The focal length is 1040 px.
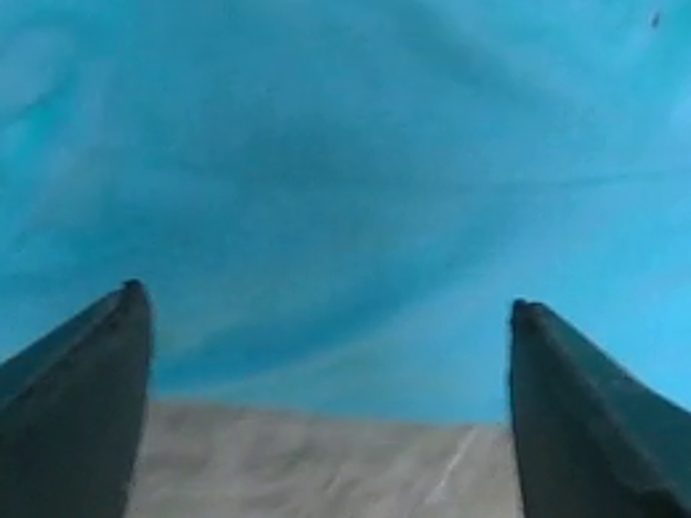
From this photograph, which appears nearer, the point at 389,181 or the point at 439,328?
the point at 389,181

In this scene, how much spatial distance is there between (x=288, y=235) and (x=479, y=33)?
5.9 cm

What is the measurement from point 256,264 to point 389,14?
2.30 inches

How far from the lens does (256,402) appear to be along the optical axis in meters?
0.234

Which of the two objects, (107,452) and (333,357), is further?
(333,357)

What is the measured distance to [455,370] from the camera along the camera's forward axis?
255 millimetres

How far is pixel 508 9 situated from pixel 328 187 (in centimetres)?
5.4

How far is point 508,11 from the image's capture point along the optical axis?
217 mm

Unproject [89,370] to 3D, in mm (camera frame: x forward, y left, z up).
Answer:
(120, 29, -13)

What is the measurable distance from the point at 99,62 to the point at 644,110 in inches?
4.86

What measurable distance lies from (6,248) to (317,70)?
0.069 m

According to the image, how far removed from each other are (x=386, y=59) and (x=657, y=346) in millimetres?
116

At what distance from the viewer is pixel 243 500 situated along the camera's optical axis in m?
0.253

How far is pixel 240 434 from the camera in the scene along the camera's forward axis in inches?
9.68

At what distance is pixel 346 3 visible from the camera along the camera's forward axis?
205 mm

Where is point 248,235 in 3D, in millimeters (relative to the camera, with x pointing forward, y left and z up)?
(216, 20, 5)

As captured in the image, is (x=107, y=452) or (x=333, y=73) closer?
(x=107, y=452)

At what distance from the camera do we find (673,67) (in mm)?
237

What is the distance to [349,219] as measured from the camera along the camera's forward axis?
0.223 m

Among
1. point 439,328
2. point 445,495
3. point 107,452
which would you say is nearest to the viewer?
point 107,452

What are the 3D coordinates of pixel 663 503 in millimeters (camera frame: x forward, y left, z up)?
(78, -24, -18)

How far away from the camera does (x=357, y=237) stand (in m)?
0.225

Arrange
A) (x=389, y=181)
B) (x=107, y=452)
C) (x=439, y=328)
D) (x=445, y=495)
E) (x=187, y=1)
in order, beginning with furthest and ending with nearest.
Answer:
(x=445, y=495), (x=439, y=328), (x=389, y=181), (x=187, y=1), (x=107, y=452)
